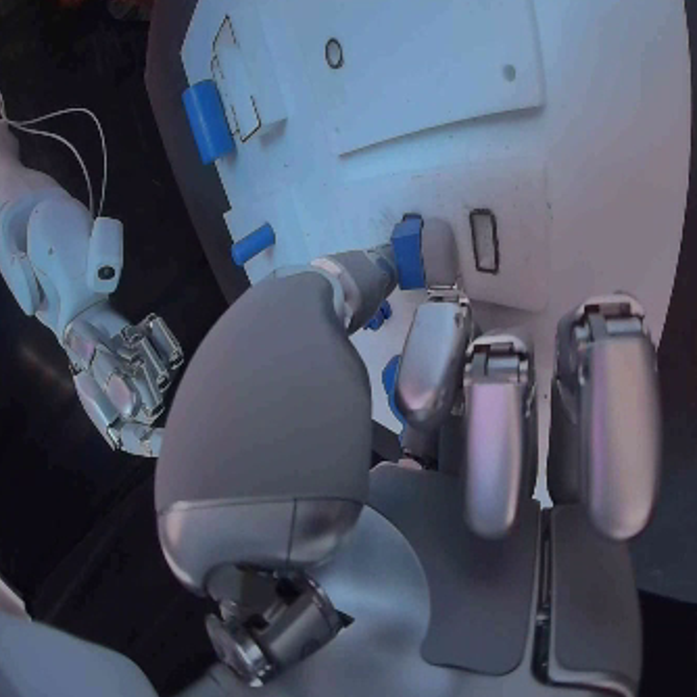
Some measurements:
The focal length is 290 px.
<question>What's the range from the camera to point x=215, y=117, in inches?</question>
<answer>7 in</answer>
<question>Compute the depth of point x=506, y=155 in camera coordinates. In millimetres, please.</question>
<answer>81 mm</answer>
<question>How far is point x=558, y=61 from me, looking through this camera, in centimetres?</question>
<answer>5 cm</answer>
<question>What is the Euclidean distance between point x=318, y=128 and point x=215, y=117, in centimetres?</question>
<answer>12 cm</answer>
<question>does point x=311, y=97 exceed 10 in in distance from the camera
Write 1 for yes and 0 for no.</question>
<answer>0</answer>
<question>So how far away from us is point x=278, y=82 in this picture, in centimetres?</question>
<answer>13 cm</answer>
